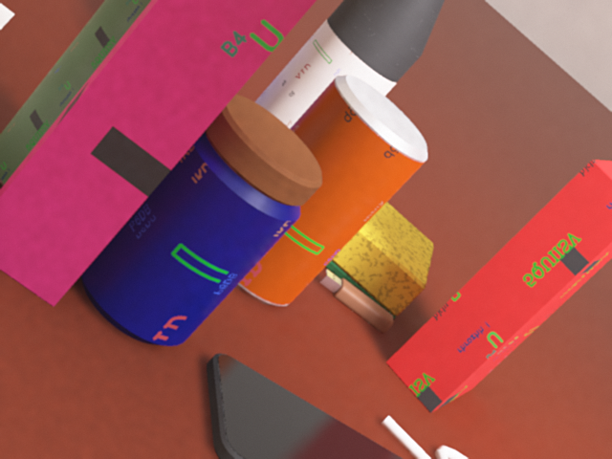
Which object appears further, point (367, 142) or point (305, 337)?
point (305, 337)

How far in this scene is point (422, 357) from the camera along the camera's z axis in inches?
27.37

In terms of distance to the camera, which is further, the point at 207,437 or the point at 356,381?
the point at 356,381

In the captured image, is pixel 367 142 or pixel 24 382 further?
pixel 367 142

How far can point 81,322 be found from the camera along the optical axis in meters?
0.501

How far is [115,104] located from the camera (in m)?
0.457

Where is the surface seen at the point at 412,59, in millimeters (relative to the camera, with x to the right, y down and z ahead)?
(67, -106, 728)

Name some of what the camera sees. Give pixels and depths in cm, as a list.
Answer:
- can (352, 187): 60.8 cm
- plug (358, 301): 72.5 cm

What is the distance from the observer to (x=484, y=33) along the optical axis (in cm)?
239.9

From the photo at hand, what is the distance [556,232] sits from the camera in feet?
2.164

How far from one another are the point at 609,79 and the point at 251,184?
9.033 feet

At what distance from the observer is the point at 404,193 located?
1027 millimetres

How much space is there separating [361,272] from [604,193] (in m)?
0.173

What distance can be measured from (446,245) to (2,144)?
529 mm

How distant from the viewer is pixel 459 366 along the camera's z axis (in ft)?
2.250

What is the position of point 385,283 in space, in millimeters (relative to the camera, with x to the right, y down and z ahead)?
(51, 35, 751)

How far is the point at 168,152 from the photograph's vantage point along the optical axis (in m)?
0.465

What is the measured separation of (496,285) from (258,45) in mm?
281
